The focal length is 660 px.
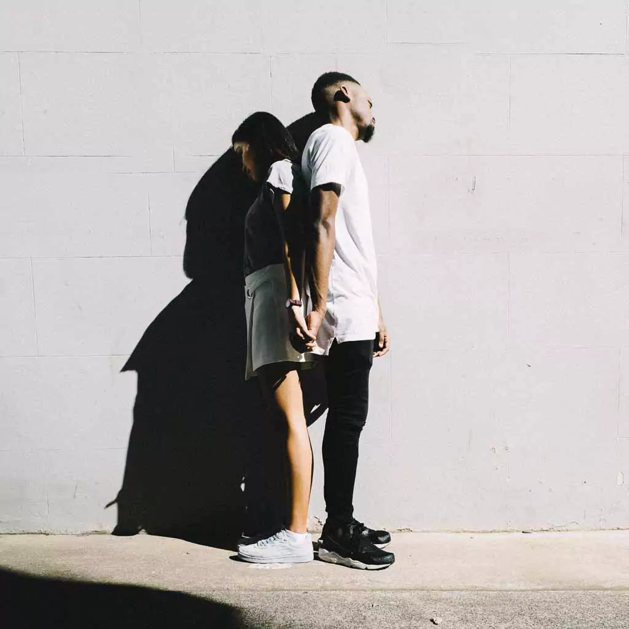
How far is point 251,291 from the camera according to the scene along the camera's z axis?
2832 mm

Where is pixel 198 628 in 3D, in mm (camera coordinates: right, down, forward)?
(-414, 1114, 2340)

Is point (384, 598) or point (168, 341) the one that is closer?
point (384, 598)

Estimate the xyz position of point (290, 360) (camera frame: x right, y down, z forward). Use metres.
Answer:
(-0.10, 0.20, 2.78)

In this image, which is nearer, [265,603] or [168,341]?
[265,603]

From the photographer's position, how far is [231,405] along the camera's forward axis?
10.4ft

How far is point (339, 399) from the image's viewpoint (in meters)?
2.80

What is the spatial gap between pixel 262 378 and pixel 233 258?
2.11 feet

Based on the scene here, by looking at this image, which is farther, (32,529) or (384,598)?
(32,529)

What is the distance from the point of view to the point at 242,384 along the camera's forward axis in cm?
318

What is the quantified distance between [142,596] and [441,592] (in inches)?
46.2

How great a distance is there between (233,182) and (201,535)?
1705 mm

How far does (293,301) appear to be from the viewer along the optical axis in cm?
262

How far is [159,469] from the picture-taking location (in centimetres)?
321

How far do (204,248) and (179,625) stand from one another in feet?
5.34

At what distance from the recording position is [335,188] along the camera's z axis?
2.60 meters

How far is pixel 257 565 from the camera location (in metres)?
2.84

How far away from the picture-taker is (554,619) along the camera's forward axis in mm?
2396

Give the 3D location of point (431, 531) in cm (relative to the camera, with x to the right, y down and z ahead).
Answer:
(57, 106, 321)

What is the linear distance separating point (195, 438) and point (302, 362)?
2.36 ft

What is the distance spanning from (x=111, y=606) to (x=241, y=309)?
138cm
